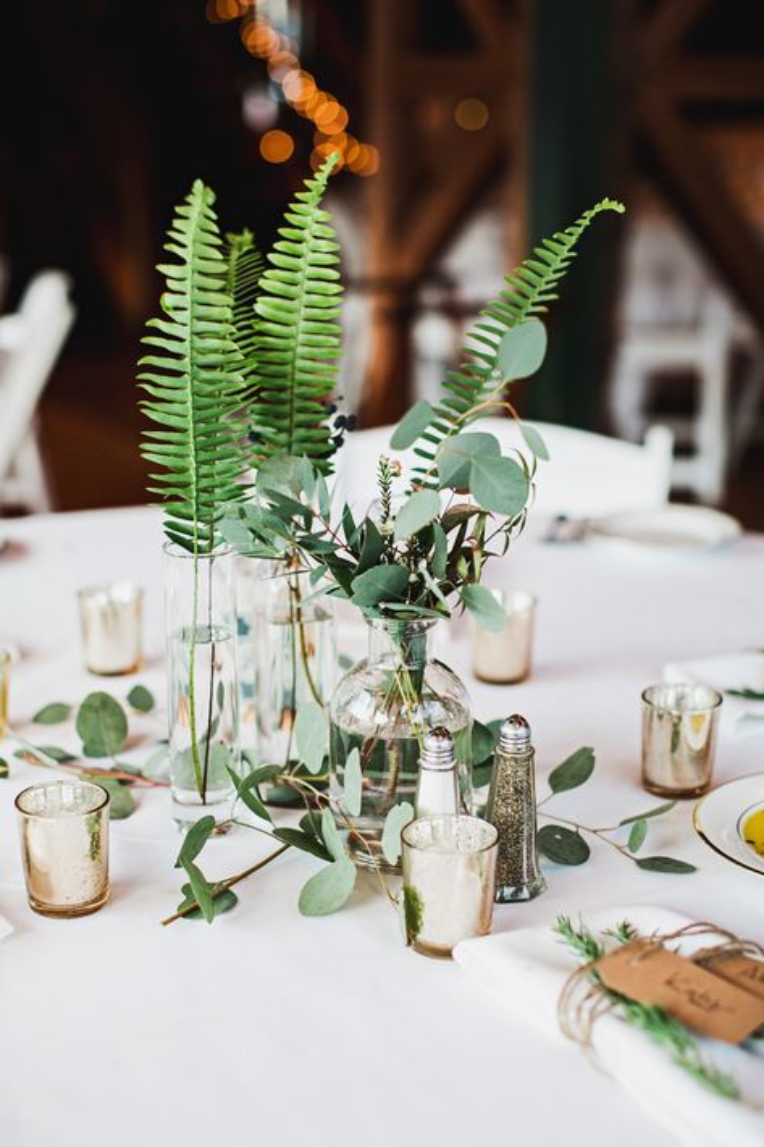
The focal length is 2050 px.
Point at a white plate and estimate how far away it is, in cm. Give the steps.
Pixel: (669, 529)
Opposite edges: (590, 529), (740, 529)
Size in pixels = 740 - 590 = 150 px
Real size: about 15.5 cm
Distance = focal length * real size / size in pixels = 2050 * 15.5 / 150 = 211.8 cm
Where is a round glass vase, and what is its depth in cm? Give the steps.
Pixel: (201, 682)
Opposite edges: (197, 556), (204, 815)
Size in pixels = sqrt((204 - 197)^2 + (815 - 556)^2) = 259 px
Real size: about 17.2 cm
Distance = focal length * real size / size in pixels = 2050 * 17.2 / 259 = 136.1 cm
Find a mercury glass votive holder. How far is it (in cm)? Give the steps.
Pixel: (448, 881)
Opposite edges: (438, 955), (456, 816)
Size in pixels = sqrt((456 - 438)^2 + (955 - 816)^2) = 140 px
Real size: about 8.2 cm
Distance = focal length * real size / size in pixels = 2050 * 8.2 / 140 = 120.1 cm
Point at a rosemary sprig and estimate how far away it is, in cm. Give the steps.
Pixel: (650, 1013)
Opposite edges: (561, 916), (738, 1100)
Size in pixels = sqrt((738 - 561)^2 + (1100 - 916)^2) = 255 px
Real size: about 13.7 cm
Distance = focal length * real size / size in pixels = 2050 * 13.7 / 255 = 110.1 cm
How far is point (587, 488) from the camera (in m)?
2.418
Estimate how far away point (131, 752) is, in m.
1.508
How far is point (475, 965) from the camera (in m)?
1.189
